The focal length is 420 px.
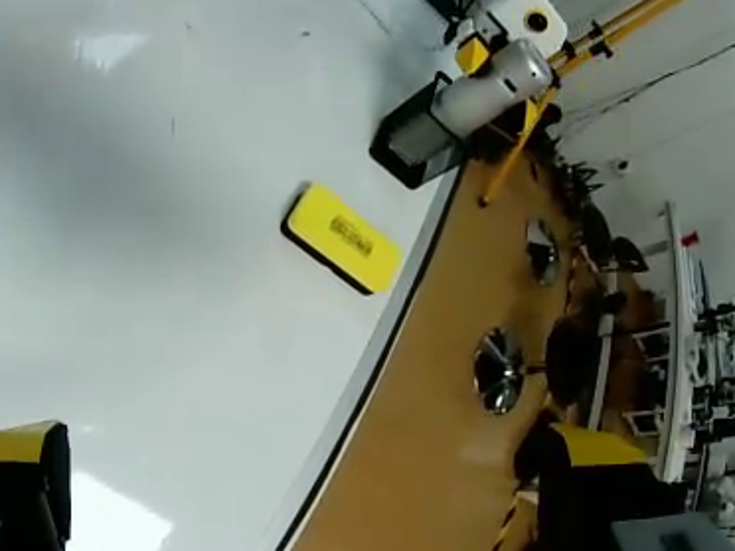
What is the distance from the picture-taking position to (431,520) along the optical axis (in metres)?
1.361

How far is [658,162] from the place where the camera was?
7.493 ft

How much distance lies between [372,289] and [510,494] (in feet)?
5.822

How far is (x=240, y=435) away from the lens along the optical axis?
0.967 ft

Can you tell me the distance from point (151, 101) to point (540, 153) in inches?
102.32

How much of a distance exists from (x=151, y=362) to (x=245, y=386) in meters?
0.076

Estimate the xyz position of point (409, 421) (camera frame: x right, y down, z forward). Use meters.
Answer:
(0.159, 0.509, 1.394)

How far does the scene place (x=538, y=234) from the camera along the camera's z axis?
2212 mm

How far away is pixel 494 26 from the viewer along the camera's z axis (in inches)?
14.35

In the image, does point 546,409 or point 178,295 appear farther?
point 546,409

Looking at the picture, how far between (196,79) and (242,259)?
0.178 m

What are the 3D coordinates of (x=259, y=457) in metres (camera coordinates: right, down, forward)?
(-0.081, 0.145, 0.300)

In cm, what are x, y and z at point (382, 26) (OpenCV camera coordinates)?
(3.2, -35.2, 51.9)

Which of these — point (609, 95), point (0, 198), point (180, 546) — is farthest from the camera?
point (609, 95)

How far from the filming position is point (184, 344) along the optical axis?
0.284 metres

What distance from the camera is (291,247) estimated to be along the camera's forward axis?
1.171 ft

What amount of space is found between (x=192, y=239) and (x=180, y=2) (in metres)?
0.266

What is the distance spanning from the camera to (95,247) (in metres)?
0.256

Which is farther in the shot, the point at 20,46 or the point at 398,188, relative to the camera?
the point at 398,188

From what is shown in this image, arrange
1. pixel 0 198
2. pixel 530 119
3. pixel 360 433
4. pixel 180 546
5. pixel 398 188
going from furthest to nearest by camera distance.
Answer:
pixel 360 433, pixel 398 188, pixel 530 119, pixel 180 546, pixel 0 198

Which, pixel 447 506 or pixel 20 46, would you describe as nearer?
pixel 20 46

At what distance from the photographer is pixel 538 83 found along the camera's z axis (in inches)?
12.12

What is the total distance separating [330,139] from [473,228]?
151.7 centimetres
